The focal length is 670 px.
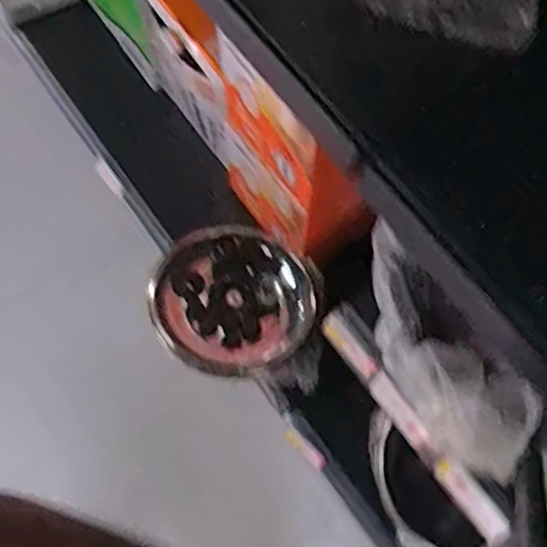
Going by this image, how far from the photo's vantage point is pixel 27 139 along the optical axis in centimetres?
146.6

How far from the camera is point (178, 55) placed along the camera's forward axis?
57.32 inches

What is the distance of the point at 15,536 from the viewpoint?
1.104ft

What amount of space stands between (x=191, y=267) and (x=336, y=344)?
1.561 feet

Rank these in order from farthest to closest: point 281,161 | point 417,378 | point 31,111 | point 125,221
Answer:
point 125,221, point 31,111, point 281,161, point 417,378

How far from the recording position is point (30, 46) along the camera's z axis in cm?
185.1

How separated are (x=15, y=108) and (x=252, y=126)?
0.495 meters

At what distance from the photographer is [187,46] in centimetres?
142.2

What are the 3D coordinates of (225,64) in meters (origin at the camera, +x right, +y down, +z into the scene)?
(-0.085, -0.360, 1.232)

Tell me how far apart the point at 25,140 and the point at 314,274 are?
685mm

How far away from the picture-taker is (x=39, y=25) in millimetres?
1838

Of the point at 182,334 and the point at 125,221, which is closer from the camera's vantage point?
the point at 182,334

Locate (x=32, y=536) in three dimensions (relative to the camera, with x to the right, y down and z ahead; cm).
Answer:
(-12.8, 14.0, 34.2)

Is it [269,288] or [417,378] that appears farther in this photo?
[269,288]

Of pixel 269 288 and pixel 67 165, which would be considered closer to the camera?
pixel 269 288

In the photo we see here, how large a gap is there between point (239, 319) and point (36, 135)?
1.954 ft

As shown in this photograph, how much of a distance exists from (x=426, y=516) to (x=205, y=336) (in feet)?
1.772

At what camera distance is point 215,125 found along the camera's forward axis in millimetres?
1566

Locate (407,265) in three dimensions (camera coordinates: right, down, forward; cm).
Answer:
(15.5, -0.7, 79.3)

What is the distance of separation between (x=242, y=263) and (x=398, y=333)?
635mm

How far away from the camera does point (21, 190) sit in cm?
153.1

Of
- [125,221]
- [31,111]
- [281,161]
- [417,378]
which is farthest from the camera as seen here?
[125,221]

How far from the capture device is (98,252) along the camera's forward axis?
176.1 cm
